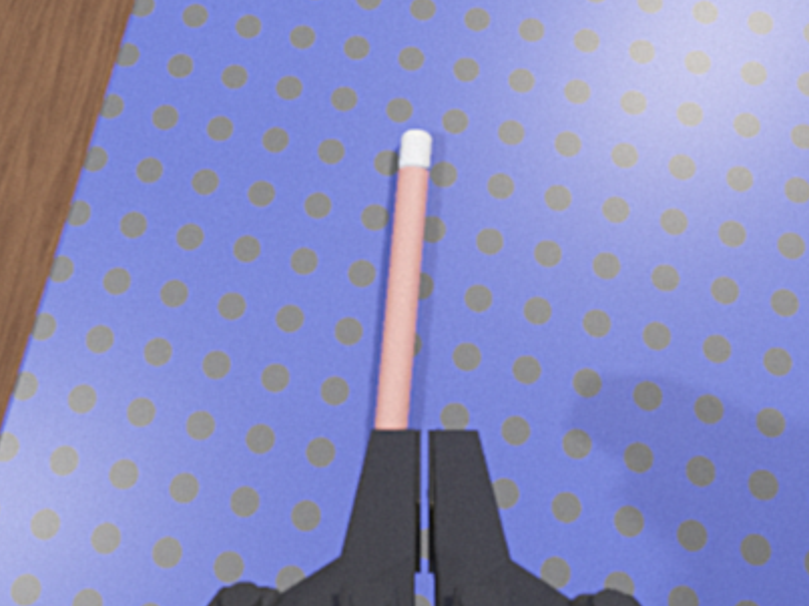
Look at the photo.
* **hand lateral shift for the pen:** 0.2in left
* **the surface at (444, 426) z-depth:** 7.1in
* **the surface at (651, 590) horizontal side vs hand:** right
